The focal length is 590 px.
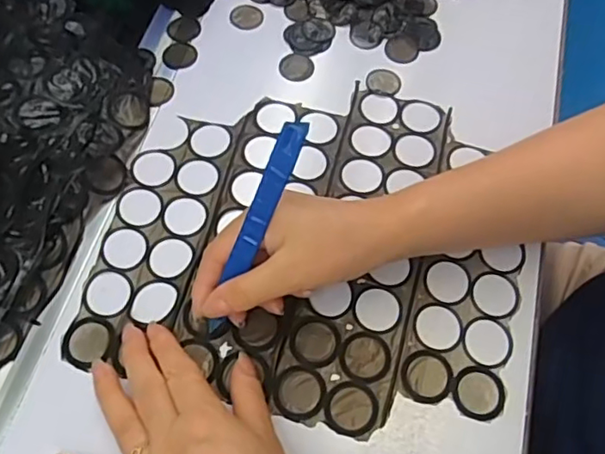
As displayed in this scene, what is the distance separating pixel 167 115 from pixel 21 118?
10.2 cm

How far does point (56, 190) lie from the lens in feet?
1.26

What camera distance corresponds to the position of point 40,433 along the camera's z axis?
0.35 metres

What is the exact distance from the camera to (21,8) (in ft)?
1.45

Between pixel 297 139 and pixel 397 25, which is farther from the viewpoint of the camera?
pixel 397 25

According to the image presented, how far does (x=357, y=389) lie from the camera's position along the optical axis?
1.201ft

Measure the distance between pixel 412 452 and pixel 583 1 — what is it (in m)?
1.57

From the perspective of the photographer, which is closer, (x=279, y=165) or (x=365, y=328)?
(x=279, y=165)

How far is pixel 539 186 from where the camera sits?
13.76 inches

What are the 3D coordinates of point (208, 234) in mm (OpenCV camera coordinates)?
(-65, 5, 411)

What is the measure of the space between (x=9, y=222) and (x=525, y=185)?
0.32 metres

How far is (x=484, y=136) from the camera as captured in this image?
69.8 centimetres

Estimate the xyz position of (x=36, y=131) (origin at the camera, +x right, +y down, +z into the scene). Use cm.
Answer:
(-17.9, -6.5, 40.1)

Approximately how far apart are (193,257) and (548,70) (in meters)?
0.44

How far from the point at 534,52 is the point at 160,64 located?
0.38 meters

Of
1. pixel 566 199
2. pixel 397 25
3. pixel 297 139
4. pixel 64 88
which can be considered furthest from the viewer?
pixel 397 25

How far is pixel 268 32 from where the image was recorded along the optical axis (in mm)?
497

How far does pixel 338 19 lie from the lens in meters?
0.51

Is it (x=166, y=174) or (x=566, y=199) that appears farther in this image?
(x=166, y=174)

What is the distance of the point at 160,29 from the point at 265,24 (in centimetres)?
8.7

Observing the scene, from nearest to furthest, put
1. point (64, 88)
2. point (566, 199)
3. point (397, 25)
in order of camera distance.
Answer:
point (566, 199) < point (64, 88) < point (397, 25)

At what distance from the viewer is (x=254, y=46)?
0.49m

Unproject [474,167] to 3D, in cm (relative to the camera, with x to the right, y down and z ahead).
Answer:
(10.6, -3.7, 36.1)
